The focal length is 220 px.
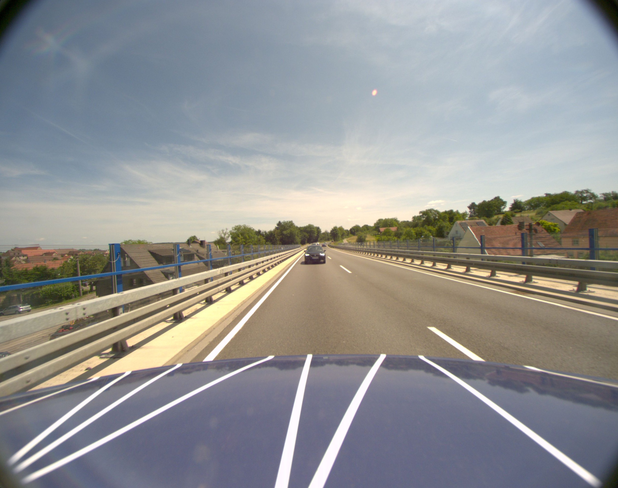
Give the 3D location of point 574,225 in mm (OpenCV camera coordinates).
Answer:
(57209, -4495, 46915)

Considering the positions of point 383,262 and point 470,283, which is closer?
point 470,283

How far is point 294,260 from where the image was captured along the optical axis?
75.2 ft

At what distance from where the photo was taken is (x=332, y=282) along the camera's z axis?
9669 mm

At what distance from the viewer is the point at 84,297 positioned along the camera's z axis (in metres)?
47.2

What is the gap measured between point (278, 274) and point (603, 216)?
68252 mm

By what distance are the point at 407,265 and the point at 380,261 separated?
4.62 meters

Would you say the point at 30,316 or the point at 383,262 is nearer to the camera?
the point at 383,262

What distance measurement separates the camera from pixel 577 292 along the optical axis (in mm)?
5848

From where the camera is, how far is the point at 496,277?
828 centimetres

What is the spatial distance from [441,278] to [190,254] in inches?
1555

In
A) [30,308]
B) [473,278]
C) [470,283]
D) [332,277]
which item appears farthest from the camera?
[30,308]

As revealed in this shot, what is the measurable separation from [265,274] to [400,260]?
1136 centimetres

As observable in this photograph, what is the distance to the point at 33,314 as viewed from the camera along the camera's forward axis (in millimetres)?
36977

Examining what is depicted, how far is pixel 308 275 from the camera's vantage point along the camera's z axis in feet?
39.5

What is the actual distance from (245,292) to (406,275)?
7773 mm

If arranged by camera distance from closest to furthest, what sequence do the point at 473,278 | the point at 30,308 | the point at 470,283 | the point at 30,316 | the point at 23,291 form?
the point at 470,283 < the point at 473,278 < the point at 30,316 < the point at 30,308 < the point at 23,291

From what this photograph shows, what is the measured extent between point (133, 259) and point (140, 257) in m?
1.15

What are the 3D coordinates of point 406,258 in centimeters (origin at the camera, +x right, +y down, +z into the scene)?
(675, 84, 1527)

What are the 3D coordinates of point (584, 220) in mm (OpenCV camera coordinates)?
(57960, -5389, 45792)

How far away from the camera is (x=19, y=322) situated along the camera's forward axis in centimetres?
3335

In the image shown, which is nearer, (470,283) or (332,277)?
(470,283)

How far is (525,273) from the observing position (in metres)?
6.71
